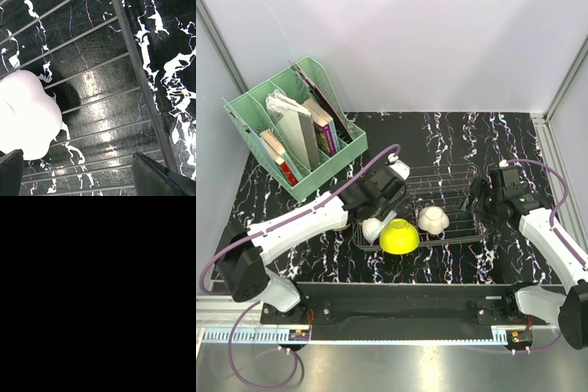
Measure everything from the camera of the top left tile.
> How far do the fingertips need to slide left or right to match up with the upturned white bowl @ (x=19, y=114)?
5.2 centimeters to the left
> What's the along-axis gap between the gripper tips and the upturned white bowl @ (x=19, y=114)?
6.3 centimeters
